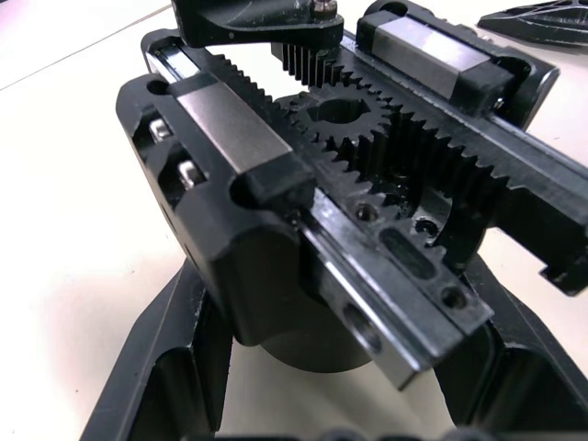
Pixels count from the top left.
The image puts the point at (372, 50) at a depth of 72 millimetres.
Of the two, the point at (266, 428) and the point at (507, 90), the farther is the point at (266, 428).
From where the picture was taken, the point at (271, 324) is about 61 millimetres away.
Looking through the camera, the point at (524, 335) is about 60 millimetres away.
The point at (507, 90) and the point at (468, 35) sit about 13 millimetres from each other.
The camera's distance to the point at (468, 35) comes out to 67 millimetres.
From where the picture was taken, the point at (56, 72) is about 199 millimetres away.
